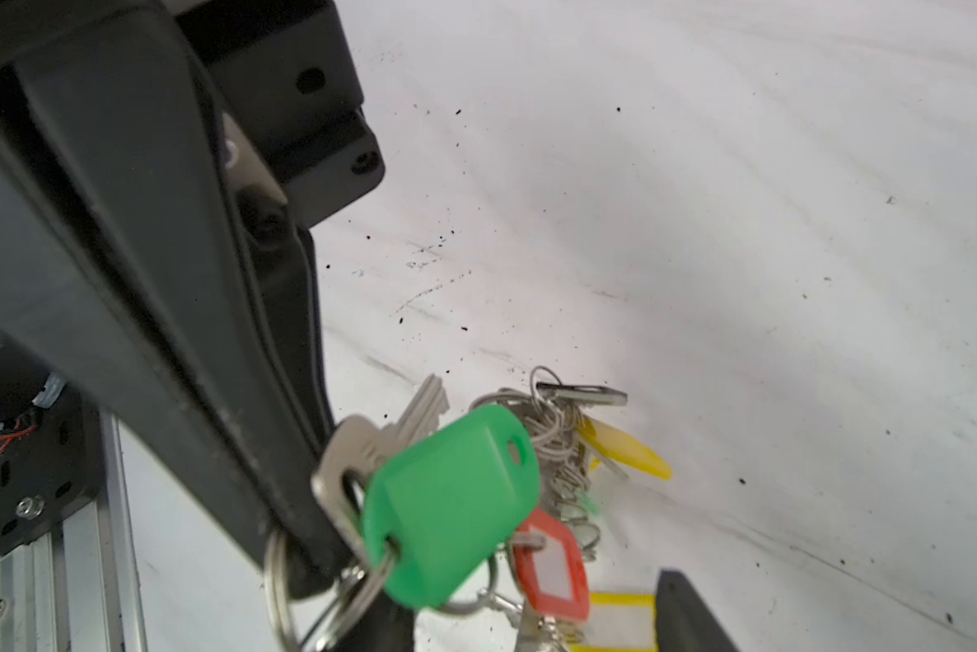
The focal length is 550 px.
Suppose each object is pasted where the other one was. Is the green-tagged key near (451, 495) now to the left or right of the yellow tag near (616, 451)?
Right
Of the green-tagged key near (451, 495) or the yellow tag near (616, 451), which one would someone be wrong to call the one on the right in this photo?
The green-tagged key
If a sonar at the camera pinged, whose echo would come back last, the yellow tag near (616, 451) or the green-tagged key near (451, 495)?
The yellow tag
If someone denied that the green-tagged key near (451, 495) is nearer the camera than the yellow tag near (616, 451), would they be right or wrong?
Wrong
